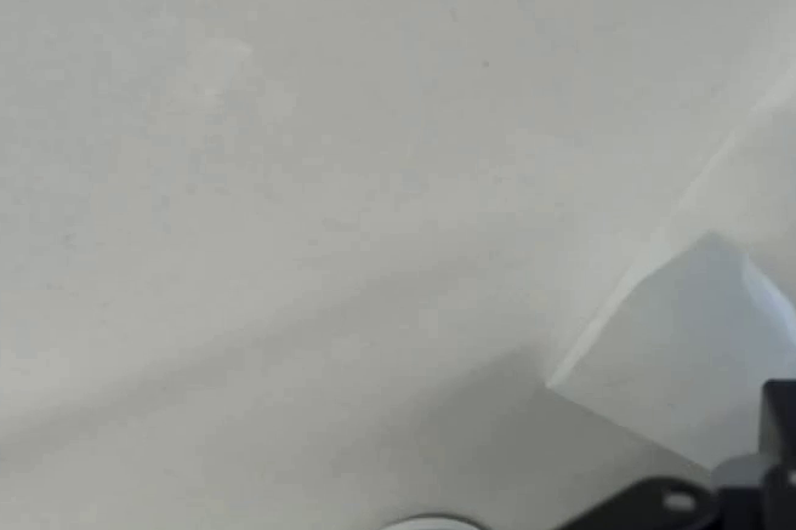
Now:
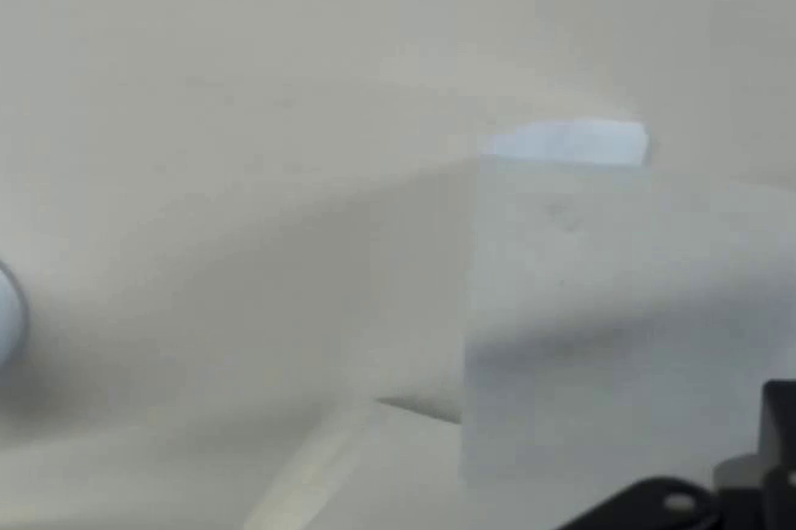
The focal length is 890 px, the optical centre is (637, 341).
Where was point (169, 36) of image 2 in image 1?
[614, 253]
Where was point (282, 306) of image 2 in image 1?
hidden
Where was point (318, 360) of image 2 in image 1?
out of view
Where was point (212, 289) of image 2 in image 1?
hidden
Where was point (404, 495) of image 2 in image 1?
out of view
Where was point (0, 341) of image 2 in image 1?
out of view
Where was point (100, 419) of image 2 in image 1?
out of view
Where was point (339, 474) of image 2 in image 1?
out of view
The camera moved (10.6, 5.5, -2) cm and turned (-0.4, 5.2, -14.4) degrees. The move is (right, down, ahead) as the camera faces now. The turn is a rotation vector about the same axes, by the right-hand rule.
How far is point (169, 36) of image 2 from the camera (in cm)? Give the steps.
In image 1: (614, 253)
Lens distortion: small
Corrected for the turn = (614, 253) rotated by (0.4, -5.2, 14.4) degrees = (557, 233)
Shift in x = 557 - 169 = 388 px
Pixels from centre = 557 - 637 = -80 px
Depth = (focal length × move right - pixels from centre × move ahead) / shift = (890 × 10.6 - (-80) × (-2)) / 388 = (9434 - 160) / 388 = 9274 / 388 = 23.9 cm
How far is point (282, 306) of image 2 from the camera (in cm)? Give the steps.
In image 1: hidden, so can't triangulate
Depth ≈ 28.5 cm
